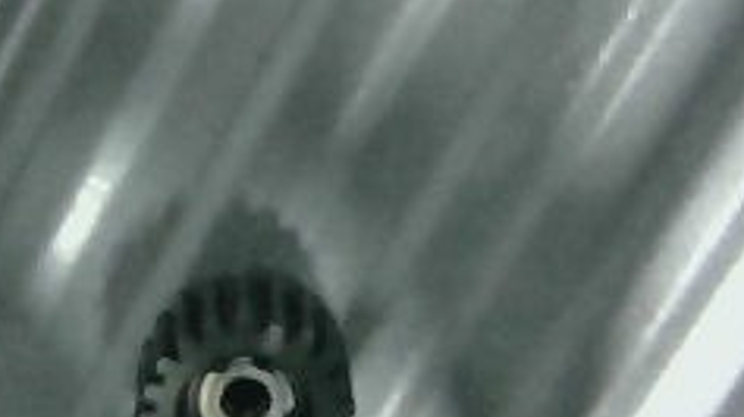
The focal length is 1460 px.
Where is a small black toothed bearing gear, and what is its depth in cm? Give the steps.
Position in the image: (246, 399)
Edges: (135, 405), (346, 377)
Apparent size = √((346 - 135)² + (405 - 377)²) = 213 px
Physical size ≈ 2.1 cm
Depth = focal length · physical size / apparent size = 1460 · 2.1 / 213 = 14.4 cm
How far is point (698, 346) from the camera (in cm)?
15.2
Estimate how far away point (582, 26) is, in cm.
14.5
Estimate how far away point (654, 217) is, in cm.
14.9
